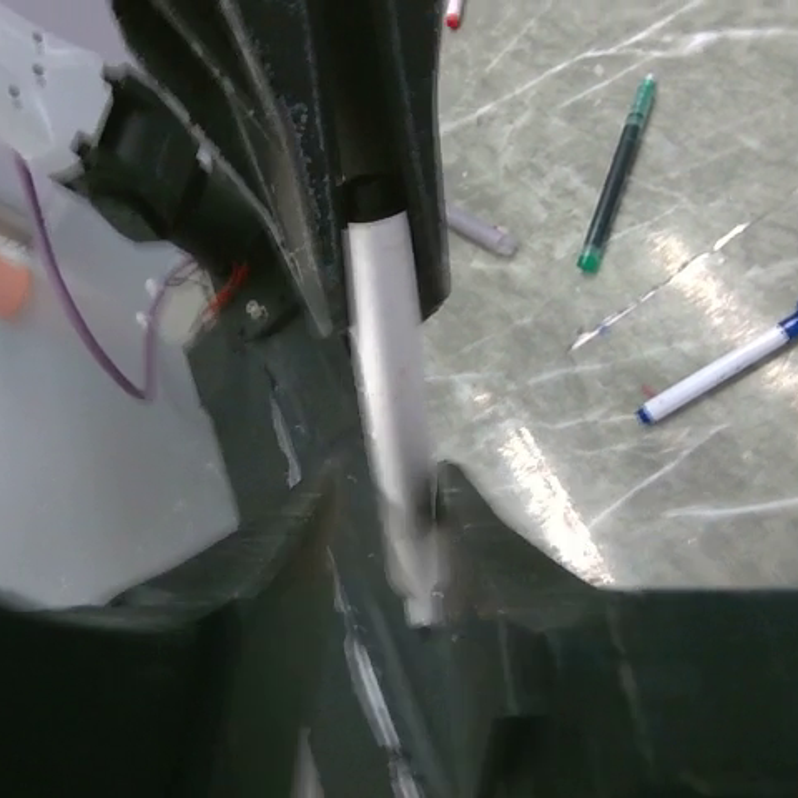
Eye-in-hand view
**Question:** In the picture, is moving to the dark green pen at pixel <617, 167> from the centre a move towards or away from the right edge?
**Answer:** towards

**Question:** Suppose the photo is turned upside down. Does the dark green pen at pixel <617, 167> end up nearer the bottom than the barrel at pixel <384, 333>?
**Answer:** yes

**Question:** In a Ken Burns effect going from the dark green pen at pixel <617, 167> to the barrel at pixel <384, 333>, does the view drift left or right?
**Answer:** left

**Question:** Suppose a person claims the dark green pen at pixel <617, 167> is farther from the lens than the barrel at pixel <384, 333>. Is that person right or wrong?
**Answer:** right

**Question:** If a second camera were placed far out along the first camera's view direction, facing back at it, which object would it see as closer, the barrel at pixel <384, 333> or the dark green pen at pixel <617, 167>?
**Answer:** the dark green pen

